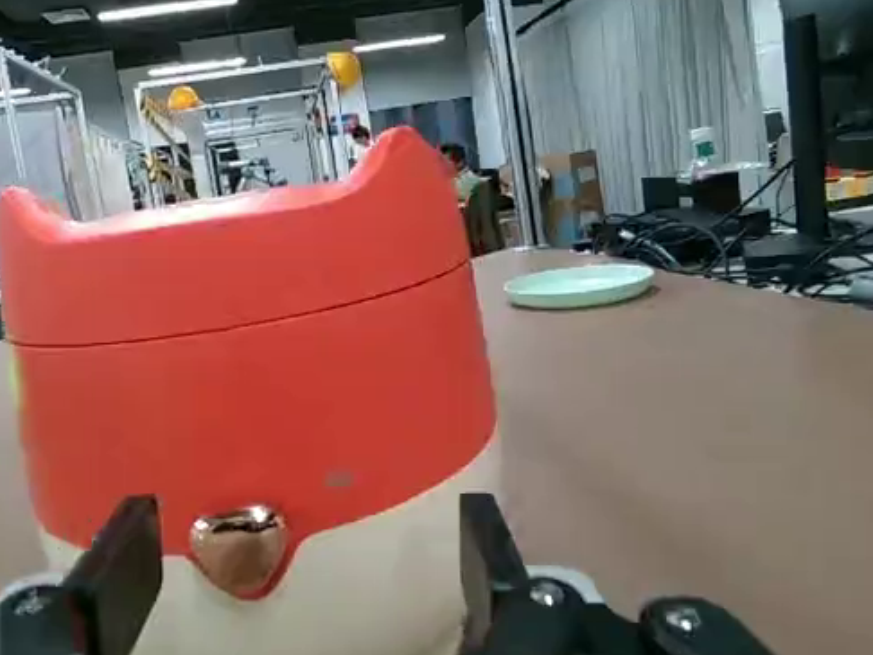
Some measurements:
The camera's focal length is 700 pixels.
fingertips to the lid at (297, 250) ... 68 millimetres
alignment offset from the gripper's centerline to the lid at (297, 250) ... left 7 millimetres / up 55 millimetres
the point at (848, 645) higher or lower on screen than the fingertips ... lower
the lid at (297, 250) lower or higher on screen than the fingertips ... higher
